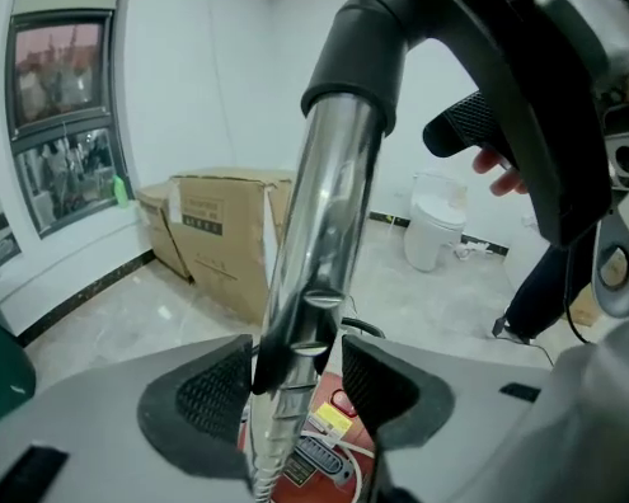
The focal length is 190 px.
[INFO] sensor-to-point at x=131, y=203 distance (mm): 963
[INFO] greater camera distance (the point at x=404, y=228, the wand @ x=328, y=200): point at x=404, y=228
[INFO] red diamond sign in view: false
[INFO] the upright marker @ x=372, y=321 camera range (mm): upright marker not found
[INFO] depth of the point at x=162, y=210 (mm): 737
